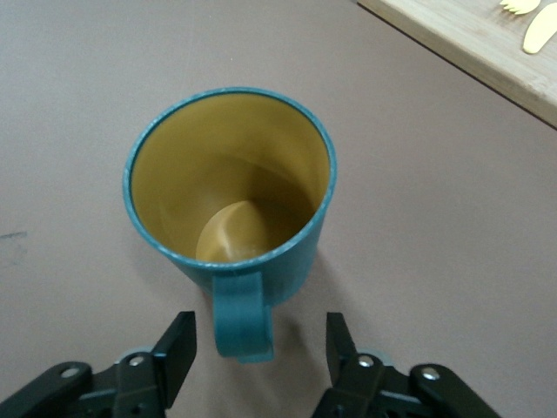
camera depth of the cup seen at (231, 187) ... 0.211 meters.
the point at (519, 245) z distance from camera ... 0.213 meters.
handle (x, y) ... (238, 318)
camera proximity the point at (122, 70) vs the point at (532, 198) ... The point at (532, 198).
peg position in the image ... Peg not visible.
